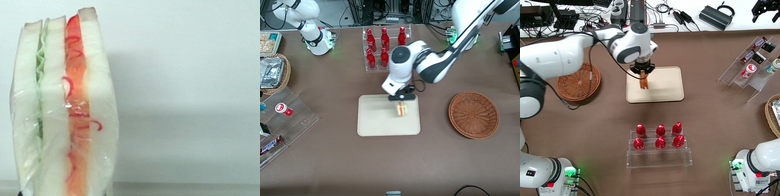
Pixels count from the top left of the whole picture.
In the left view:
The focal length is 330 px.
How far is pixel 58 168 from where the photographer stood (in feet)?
0.487

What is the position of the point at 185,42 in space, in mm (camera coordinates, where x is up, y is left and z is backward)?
(55, -54, -335)

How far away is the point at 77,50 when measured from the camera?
0.616 feet

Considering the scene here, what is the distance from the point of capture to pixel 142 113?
342 mm

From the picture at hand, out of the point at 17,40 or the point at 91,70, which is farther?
the point at 17,40

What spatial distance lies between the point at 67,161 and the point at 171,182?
22.7 centimetres

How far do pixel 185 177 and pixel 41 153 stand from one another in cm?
23.6

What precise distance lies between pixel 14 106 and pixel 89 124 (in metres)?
0.041

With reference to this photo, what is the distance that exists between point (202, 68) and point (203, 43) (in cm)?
2.5

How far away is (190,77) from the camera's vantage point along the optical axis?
0.342 metres

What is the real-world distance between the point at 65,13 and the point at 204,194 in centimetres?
23.8

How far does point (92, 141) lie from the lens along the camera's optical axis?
15.7cm

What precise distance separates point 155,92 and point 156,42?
5.0 centimetres

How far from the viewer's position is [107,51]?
32.8cm

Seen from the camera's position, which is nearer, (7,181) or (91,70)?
(91,70)

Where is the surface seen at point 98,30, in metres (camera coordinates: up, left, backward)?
(0.041, 0.019, -0.196)

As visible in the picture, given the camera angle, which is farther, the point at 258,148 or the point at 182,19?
the point at 258,148

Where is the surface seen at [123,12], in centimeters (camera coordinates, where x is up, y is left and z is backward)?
(8.5, 0.7, -32.4)

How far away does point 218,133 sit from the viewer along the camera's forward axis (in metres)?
0.354

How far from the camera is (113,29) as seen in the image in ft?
1.069

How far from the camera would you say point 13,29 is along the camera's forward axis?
0.315m

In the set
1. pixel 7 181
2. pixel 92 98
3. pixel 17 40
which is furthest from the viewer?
pixel 7 181

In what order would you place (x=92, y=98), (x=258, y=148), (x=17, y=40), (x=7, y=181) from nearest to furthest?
1. (x=92, y=98)
2. (x=17, y=40)
3. (x=7, y=181)
4. (x=258, y=148)
